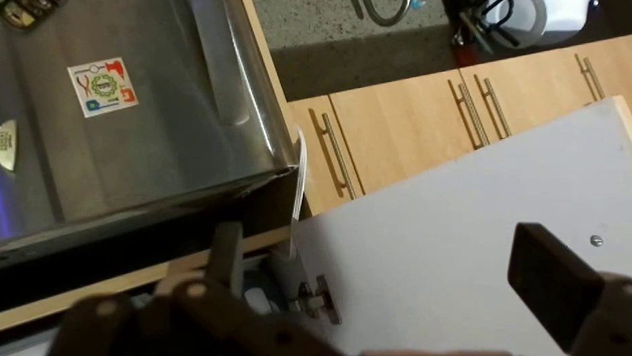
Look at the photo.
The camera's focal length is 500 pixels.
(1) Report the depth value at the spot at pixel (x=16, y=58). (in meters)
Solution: That's 0.451 meters.
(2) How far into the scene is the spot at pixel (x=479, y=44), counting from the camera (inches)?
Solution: Maybe 59.4 inches.
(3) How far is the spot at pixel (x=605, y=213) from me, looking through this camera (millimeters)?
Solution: Around 341 millimeters.
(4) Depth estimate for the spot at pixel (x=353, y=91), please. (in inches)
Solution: I'd say 41.6 inches.
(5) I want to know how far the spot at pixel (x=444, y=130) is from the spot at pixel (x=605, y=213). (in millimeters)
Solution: About 794 millimeters, straight-line.
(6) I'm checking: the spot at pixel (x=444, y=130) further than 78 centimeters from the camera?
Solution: yep
